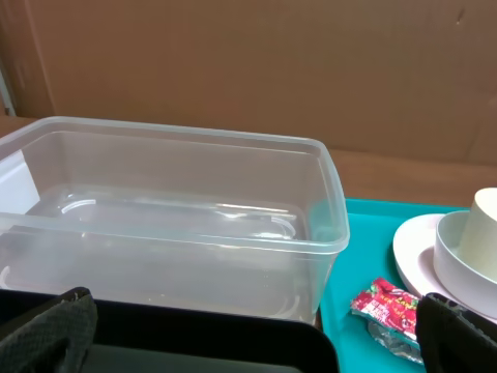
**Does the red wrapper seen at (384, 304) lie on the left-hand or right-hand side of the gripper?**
right

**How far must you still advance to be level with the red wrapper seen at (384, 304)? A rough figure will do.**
14 centimeters

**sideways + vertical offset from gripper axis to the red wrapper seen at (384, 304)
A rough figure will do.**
right by 11 centimeters, down by 15 centimeters

